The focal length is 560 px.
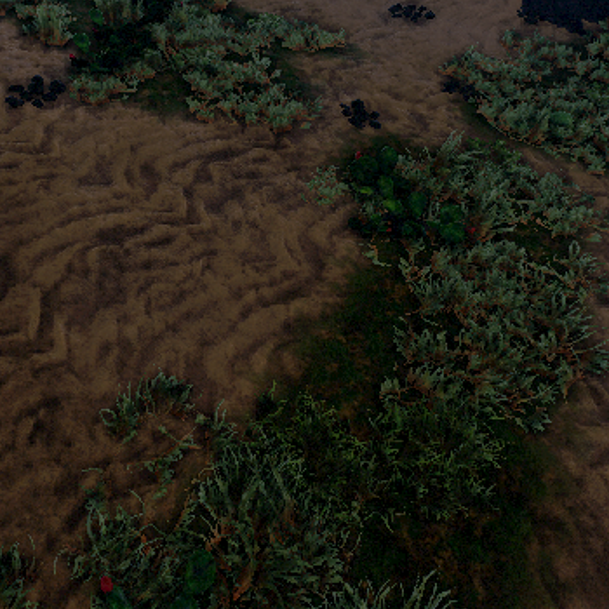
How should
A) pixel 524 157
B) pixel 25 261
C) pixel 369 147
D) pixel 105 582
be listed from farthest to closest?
pixel 524 157 > pixel 369 147 > pixel 25 261 > pixel 105 582

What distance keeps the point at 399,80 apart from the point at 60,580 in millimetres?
6062

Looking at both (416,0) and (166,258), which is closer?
(166,258)

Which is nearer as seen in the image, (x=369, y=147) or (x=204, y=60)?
(x=369, y=147)

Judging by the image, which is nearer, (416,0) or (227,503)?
(227,503)

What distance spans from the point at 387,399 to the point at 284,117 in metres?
3.07

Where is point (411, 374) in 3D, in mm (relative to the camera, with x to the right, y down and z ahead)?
(573, 365, 3188)

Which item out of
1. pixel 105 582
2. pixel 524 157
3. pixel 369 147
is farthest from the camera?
pixel 524 157

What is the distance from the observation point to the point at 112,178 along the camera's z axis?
13.2 ft

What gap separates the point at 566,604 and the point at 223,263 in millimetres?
2420

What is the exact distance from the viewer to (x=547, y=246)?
4.49 metres

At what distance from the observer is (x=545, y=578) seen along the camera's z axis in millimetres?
2624

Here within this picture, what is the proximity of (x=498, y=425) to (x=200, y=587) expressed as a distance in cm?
176

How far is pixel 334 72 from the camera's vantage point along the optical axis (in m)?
6.37

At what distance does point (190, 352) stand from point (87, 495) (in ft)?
2.91

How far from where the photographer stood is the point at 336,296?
11.8 ft

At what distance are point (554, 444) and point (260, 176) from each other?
2731 mm

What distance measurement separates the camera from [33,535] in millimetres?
2265

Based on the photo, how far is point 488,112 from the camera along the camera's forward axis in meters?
6.06

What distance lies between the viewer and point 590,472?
3.04 meters

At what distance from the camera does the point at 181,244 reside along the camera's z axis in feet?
11.9

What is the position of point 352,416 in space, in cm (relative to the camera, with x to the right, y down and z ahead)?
(23, 55, 297)

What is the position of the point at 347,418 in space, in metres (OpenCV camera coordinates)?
(0.20, 0.56, 2.97)
